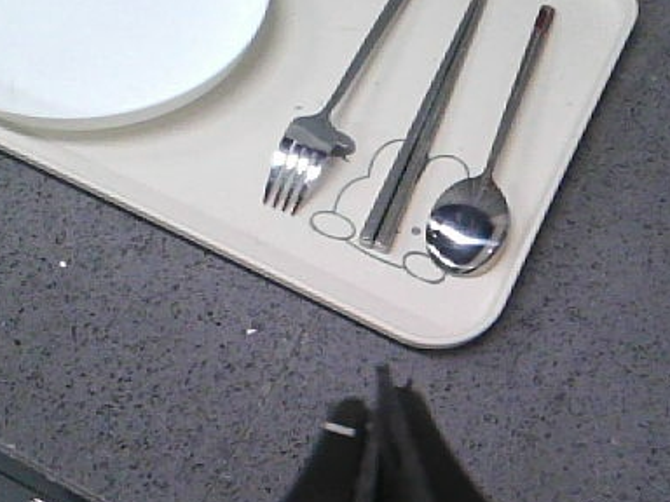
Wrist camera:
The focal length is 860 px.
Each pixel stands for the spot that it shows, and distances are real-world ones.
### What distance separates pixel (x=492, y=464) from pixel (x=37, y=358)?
Roughly 18.9 cm in a straight line.

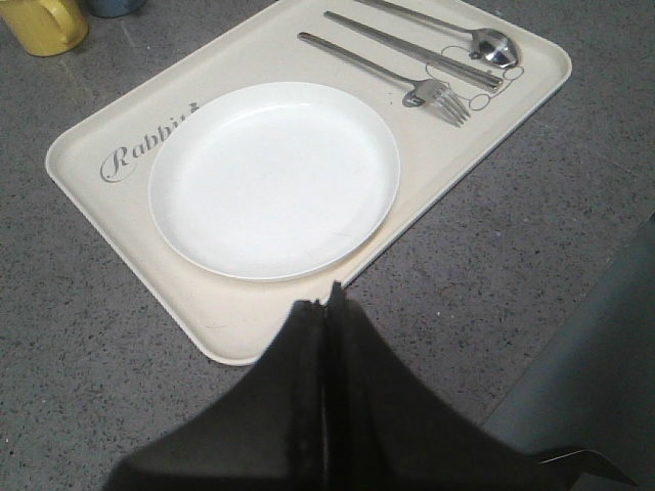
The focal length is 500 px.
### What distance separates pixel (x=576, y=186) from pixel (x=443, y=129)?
Roughly 10.6 cm in a straight line.

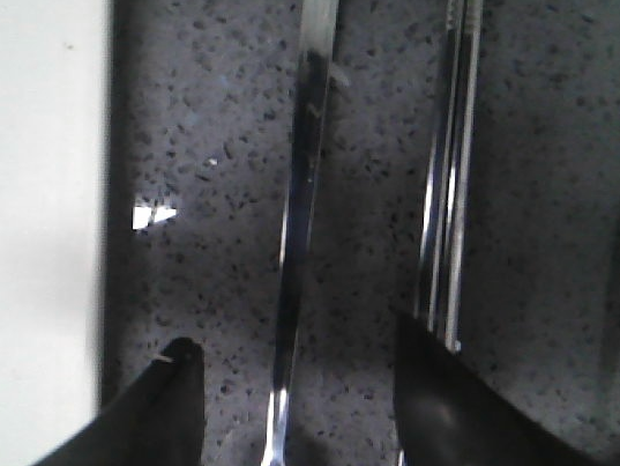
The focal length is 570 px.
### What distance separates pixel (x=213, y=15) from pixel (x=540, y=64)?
Roughly 8.0 cm in a straight line.

